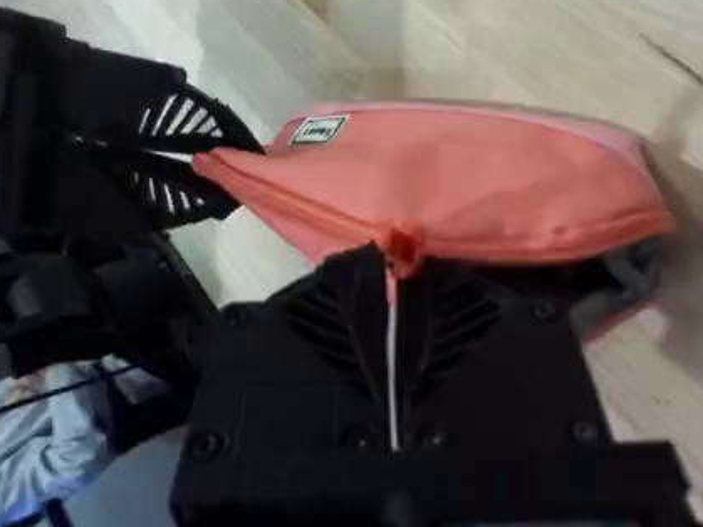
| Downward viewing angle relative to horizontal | 37° |
